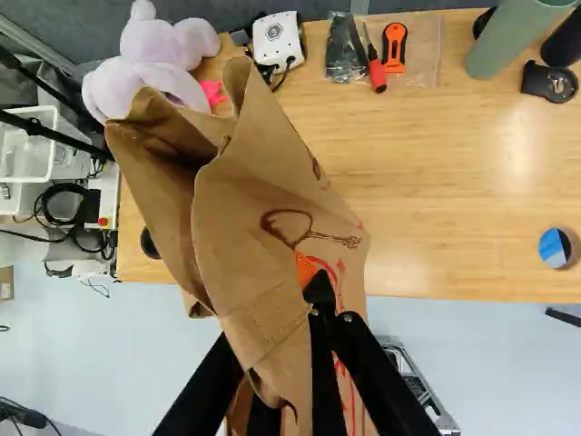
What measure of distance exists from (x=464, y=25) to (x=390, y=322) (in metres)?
1.121

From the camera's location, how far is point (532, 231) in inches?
15.81

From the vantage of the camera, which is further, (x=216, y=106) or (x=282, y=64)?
(x=216, y=106)

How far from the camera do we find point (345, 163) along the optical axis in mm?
460

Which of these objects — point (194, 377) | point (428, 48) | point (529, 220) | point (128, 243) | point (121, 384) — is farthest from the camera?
point (121, 384)

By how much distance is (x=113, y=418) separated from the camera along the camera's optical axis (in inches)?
50.45

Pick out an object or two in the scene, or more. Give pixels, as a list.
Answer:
- bag [263,195]
- tape roll [558,247]

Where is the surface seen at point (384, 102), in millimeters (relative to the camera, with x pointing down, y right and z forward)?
(-263, 181, 456)

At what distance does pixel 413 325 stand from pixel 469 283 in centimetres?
80.3

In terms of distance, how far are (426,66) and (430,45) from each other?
49 millimetres

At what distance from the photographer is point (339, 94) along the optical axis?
47.1 cm

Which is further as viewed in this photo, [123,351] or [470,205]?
[123,351]

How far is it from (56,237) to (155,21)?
0.778 meters

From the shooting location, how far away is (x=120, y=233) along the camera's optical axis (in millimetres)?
531

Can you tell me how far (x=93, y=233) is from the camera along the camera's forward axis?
2.661 feet

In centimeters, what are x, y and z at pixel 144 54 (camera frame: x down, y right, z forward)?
(-32.7, -29.2, 40.0)

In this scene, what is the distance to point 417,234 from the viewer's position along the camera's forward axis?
16.99 inches

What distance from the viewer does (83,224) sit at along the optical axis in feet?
2.590
